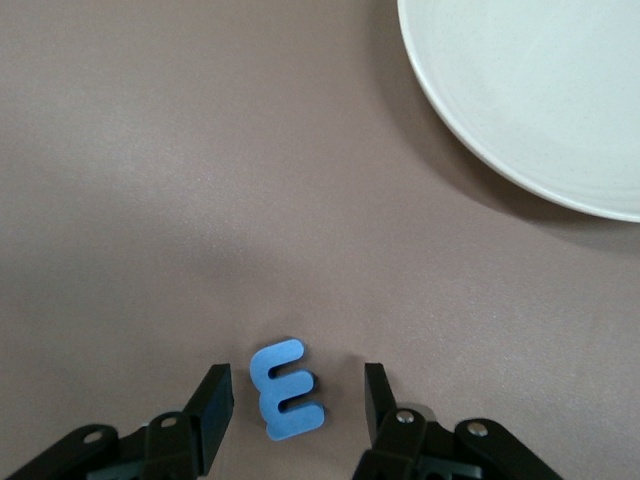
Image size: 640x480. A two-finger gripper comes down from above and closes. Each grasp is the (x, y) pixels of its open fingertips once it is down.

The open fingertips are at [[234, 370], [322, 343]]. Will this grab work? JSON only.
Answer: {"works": true}

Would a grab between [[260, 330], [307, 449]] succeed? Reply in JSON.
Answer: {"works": true}

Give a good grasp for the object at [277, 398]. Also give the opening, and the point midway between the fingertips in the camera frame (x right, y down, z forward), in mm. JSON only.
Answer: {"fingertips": [[234, 404], [337, 368]], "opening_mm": 47, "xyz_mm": [-15, 62, 166]}

